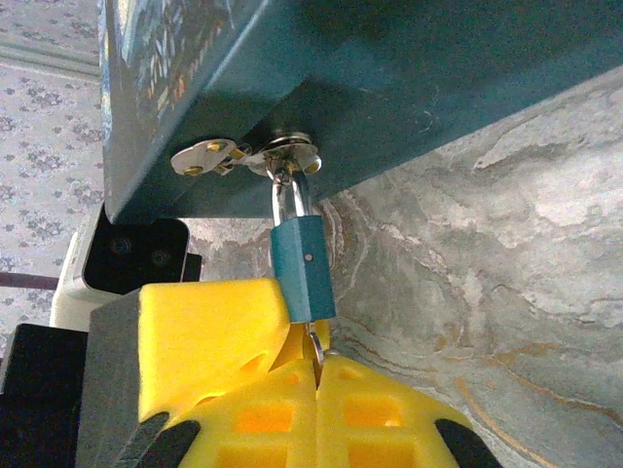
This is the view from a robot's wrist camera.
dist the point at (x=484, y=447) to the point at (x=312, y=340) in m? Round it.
Approx. 0.04 meters.
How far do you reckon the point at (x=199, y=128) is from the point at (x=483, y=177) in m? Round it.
Approx. 0.07 meters.
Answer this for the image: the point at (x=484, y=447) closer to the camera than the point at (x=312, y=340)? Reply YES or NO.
YES.
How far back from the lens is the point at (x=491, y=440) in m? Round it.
Approx. 0.10 meters.
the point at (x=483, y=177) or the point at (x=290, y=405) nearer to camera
The point at (x=290, y=405).
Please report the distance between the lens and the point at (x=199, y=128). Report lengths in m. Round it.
Approx. 0.07 meters.
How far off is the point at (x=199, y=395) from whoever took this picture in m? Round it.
Approx. 0.08 meters.
